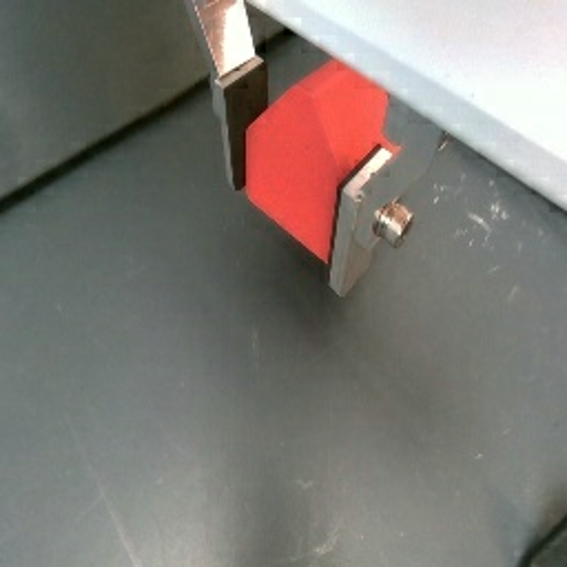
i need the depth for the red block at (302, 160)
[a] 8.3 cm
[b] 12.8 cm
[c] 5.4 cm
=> [b]
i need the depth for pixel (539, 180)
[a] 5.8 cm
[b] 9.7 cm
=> [a]
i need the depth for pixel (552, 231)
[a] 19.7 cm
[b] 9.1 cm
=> [a]
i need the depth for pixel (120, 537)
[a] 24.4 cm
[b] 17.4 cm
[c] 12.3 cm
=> [c]
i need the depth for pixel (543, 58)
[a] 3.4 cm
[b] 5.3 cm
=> [b]
